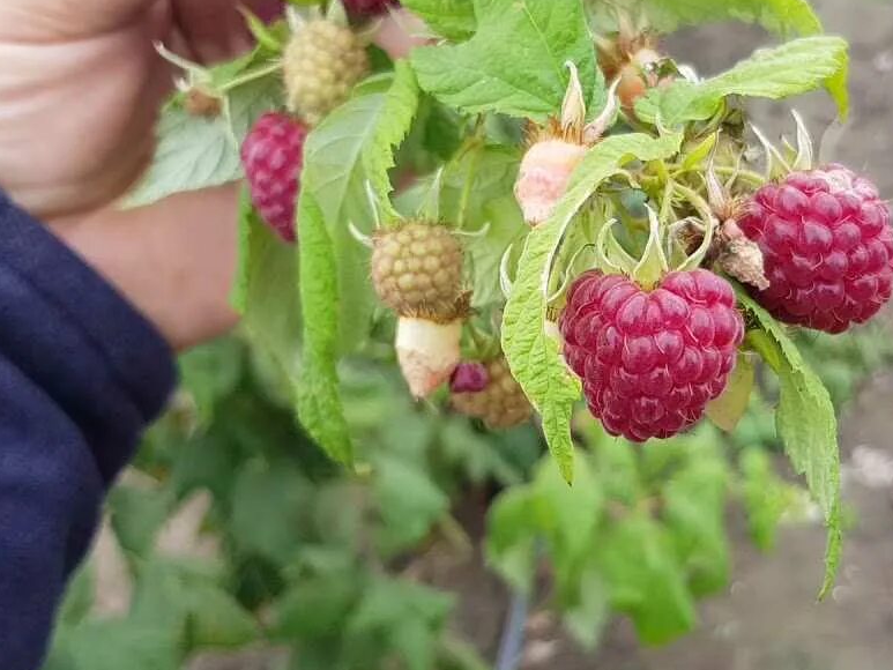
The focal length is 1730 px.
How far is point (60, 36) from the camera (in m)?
0.337
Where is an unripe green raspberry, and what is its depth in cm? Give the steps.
Pixel: (321, 68)
Endpoints: (303, 119), (340, 24)
Size in the image = sqrt((340 - 303)**2 + (119 - 24)**2) = 102 px
Physical size ~ 1.4 cm
Depth = focal length * physical size / size in the image = 1730 * 1.4 / 102 = 23.7 cm
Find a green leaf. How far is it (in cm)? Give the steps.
Pixel: (336, 247)
Endpoints: (313, 437), (369, 82)
Size in the image = sqrt((369 - 313)**2 + (437 - 82)**2) = 359 px
Physical size ~ 4.8 cm
Depth = focal length * physical size / size in the image = 1730 * 4.8 / 359 = 23.1 cm
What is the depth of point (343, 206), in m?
0.237
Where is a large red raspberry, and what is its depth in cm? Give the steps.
Pixel: (652, 348)
Endpoints: (566, 360), (743, 334)
Size in the image = sqrt((743 - 566)**2 + (360 - 334)**2) = 179 px
Physical size ~ 2.2 cm
Depth = focal length * physical size / size in the image = 1730 * 2.2 / 179 = 21.3 cm
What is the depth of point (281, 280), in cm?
27.1
